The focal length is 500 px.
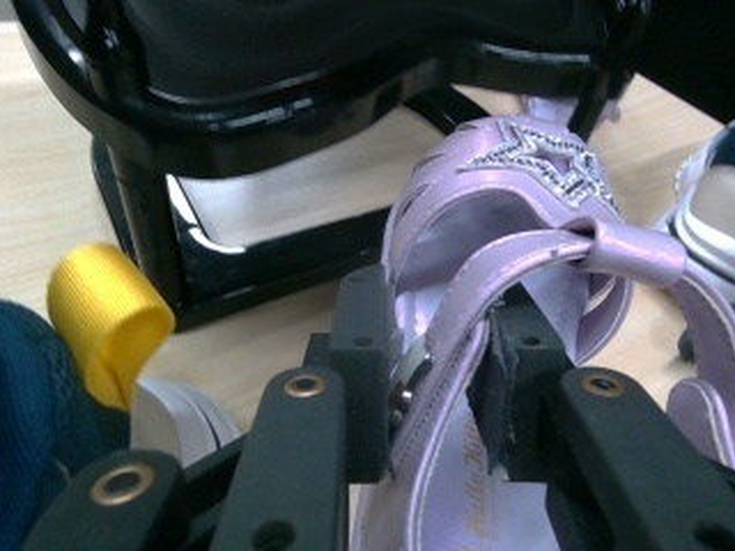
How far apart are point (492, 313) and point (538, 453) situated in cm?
2.4

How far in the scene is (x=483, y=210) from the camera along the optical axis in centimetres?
12.6

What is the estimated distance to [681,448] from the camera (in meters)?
0.058

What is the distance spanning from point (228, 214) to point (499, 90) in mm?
153

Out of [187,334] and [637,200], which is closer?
[187,334]

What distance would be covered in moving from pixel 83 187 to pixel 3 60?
15.3cm

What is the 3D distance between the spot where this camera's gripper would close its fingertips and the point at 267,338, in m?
0.127

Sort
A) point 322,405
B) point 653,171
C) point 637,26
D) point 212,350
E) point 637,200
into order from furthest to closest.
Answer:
point 653,171
point 637,200
point 637,26
point 212,350
point 322,405

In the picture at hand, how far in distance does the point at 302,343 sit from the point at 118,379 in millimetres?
124

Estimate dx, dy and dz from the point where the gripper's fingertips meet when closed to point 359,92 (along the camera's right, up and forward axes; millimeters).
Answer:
(-15, 71, 60)

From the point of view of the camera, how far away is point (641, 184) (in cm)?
36.0

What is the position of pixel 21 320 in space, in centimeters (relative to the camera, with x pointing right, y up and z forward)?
(-6.6, -0.9, 9.6)

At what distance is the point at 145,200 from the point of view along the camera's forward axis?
6.80 inches

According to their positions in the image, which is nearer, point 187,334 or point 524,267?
point 524,267

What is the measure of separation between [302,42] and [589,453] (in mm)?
170

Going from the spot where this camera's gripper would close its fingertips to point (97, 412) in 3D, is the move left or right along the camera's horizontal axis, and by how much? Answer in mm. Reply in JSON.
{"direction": "left", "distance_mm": 66}

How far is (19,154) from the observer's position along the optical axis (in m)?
0.281

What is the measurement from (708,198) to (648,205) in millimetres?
79

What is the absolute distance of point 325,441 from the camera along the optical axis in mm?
61

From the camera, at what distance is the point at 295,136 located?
159 millimetres

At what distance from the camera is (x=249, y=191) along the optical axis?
0.949 ft

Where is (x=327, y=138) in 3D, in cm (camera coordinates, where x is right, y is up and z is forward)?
(-1.3, 4.6, 16.8)

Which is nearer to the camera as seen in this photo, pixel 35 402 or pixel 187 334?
pixel 35 402

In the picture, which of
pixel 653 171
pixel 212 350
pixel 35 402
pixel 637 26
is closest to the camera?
pixel 35 402

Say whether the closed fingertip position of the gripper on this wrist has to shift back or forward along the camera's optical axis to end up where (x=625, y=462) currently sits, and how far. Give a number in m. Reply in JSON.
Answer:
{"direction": "back", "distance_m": 0.057}

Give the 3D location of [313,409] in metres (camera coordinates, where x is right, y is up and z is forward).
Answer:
(-0.007, -0.018, 0.067)

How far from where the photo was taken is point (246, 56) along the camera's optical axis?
0.566ft
